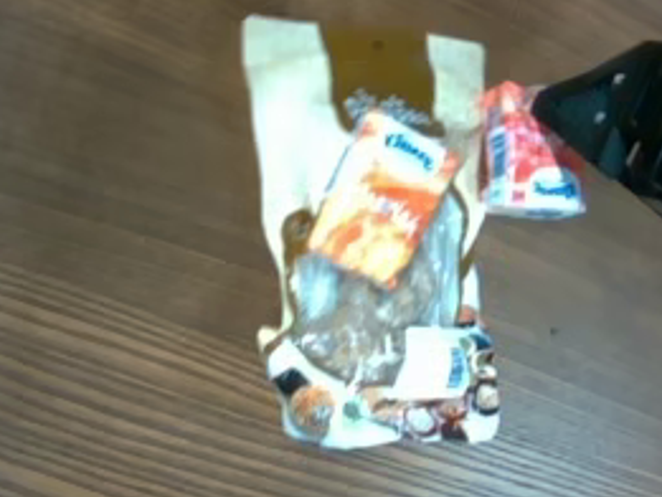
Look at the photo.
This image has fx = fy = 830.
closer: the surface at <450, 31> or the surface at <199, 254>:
The surface at <199, 254>
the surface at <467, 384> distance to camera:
18in
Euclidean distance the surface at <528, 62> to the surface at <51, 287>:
12in
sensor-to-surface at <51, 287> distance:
15in
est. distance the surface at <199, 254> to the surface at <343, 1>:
6in
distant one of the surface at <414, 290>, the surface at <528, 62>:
The surface at <528, 62>
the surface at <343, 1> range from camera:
18in
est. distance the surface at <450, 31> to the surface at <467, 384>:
8in
